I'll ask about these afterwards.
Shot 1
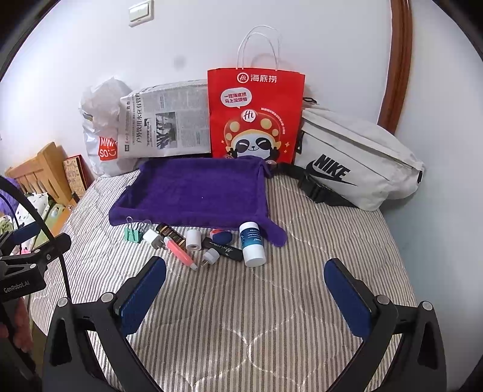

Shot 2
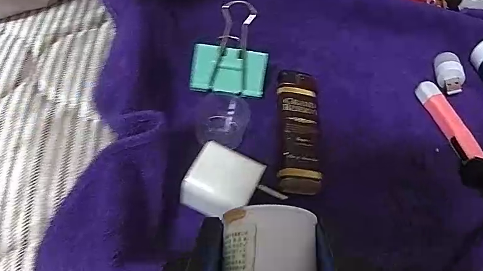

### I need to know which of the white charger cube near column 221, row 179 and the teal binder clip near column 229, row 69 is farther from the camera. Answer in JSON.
{"answer": "teal binder clip"}

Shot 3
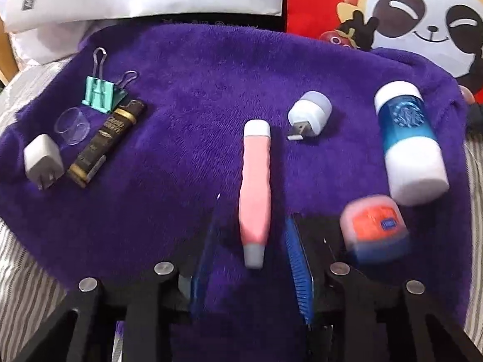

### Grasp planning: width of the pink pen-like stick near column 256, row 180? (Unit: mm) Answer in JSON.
{"answer_mm": 17}

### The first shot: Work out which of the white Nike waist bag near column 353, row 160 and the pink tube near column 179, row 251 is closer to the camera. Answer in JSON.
{"answer": "pink tube"}

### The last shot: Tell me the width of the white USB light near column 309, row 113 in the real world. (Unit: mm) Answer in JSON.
{"answer_mm": 24}

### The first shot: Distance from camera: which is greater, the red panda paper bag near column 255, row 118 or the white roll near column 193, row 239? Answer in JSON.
{"answer": "red panda paper bag"}

